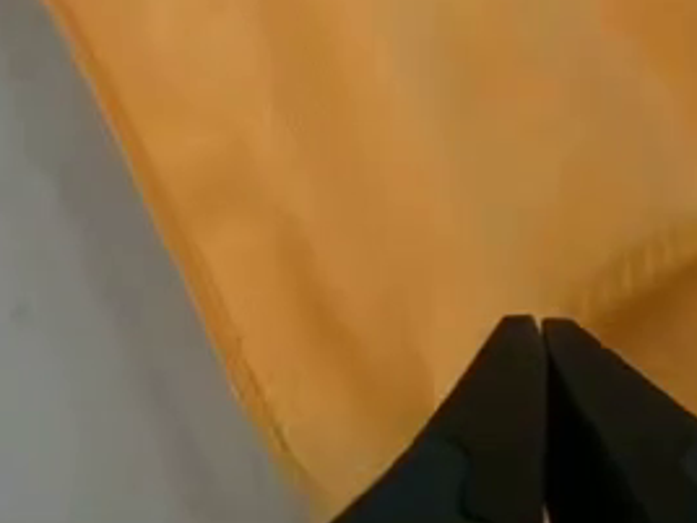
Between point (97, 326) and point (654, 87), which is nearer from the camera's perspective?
point (654, 87)

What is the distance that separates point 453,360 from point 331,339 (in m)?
0.03

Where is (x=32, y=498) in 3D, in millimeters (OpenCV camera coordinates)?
(-67, 51, 197)

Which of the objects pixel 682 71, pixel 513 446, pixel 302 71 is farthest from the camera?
pixel 302 71

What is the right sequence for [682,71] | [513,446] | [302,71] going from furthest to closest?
1. [302,71]
2. [682,71]
3. [513,446]

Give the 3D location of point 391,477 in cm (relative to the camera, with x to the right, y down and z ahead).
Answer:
(0.4, 1.7, 6.6)

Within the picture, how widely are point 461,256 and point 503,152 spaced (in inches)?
0.85

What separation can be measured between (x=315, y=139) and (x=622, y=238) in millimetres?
66

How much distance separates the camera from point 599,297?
14.6cm

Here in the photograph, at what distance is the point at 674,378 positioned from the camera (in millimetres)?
142

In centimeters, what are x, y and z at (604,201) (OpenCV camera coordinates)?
(4.7, -1.1, 14.9)

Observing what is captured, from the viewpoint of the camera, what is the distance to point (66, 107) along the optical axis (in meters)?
0.21

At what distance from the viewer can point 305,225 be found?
0.17 m

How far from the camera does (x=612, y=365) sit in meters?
0.09

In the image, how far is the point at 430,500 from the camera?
0.06 metres

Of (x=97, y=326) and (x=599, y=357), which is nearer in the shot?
(x=599, y=357)

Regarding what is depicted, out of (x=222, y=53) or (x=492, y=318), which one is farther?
(x=222, y=53)

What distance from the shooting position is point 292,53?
0.597 feet

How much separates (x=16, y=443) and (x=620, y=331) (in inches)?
5.32

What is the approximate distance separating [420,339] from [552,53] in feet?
0.20

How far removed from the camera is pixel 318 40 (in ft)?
0.59

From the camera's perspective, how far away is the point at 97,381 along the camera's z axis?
194mm

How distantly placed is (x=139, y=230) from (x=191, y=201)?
0.02m
